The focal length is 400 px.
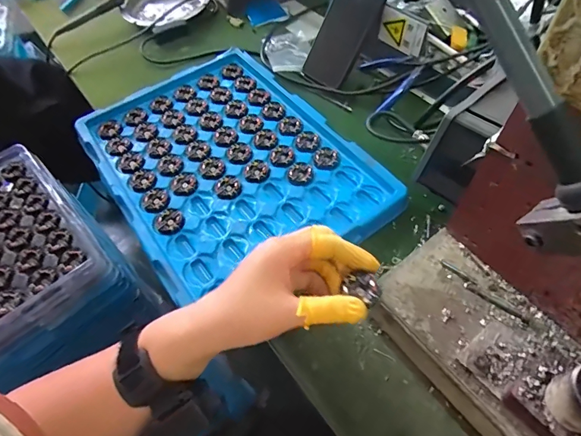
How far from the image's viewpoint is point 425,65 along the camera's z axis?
1.732ft

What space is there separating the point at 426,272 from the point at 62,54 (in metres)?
0.71

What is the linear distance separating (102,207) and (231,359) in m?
0.69

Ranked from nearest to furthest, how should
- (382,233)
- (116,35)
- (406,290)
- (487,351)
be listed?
1. (487,351)
2. (406,290)
3. (382,233)
4. (116,35)

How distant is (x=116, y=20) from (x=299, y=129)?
0.45 m

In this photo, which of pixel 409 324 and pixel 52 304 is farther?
pixel 52 304

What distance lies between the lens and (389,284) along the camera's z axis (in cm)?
35.6

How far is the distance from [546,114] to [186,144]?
43.3 cm

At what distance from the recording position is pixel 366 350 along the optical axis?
37.0cm

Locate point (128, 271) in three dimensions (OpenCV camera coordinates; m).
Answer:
(-0.236, 0.077, 0.578)

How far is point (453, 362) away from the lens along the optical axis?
30.9 cm

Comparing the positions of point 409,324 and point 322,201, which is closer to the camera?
point 409,324

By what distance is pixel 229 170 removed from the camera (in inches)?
19.41

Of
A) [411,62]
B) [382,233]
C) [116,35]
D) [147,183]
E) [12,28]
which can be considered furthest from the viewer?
[12,28]

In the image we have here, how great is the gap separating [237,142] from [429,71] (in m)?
0.27

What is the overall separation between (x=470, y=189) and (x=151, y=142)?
0.40 m

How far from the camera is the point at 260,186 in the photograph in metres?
0.48

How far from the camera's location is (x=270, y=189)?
48.2cm

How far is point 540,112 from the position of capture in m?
0.17

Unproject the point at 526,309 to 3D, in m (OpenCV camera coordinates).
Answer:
(0.197, 0.076, 0.332)

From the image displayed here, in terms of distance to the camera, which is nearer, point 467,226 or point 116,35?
point 467,226

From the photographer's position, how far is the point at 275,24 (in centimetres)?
70.0

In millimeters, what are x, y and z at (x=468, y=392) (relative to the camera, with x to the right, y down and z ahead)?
(134, 131, 300)
